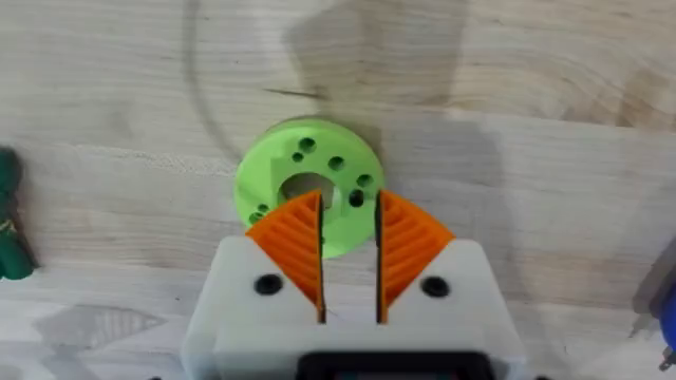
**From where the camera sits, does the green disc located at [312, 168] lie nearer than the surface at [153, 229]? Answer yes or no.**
yes

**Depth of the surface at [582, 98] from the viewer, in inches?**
The depth of the surface at [582, 98] is 8.5in.

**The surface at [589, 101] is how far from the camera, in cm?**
In this image, the depth of the surface at [589, 101] is roughly 21.6cm.

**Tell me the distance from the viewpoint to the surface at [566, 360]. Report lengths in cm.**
Relative to the camera, the surface at [566, 360] sits at a depth of 31.3cm.

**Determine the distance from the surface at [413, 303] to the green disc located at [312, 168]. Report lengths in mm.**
The surface at [413, 303] and the green disc located at [312, 168] are 117mm apart.

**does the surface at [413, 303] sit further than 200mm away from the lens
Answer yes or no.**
no

